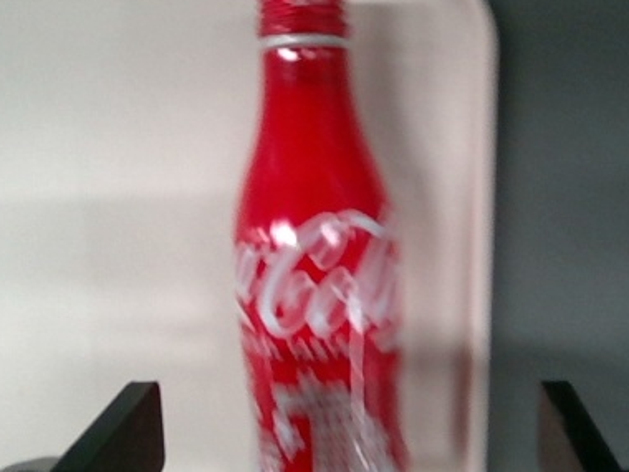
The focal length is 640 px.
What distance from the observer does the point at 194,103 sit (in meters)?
0.241

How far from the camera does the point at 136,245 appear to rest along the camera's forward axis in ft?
0.836

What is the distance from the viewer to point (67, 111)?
0.251 meters

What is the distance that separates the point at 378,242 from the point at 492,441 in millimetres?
101

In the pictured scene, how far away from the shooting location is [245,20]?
23.3cm

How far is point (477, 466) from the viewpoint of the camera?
0.240 m

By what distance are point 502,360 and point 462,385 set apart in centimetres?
1.7

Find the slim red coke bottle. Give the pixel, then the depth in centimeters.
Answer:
(315, 290), 19.1 centimeters

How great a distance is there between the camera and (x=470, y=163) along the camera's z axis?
22.5 centimetres

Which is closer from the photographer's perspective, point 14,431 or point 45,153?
point 45,153

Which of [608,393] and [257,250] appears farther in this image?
[608,393]

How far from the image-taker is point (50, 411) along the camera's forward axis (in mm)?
273

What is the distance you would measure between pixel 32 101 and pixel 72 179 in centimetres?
3.3

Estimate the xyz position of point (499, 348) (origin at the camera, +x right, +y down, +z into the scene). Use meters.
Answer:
(0.069, 0.042, 0.236)

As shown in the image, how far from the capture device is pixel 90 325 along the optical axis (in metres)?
0.264

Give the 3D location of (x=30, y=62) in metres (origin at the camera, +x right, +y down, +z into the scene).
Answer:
(-0.108, -0.067, 0.250)

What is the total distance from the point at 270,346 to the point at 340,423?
31 mm

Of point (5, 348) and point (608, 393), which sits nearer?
point (608, 393)
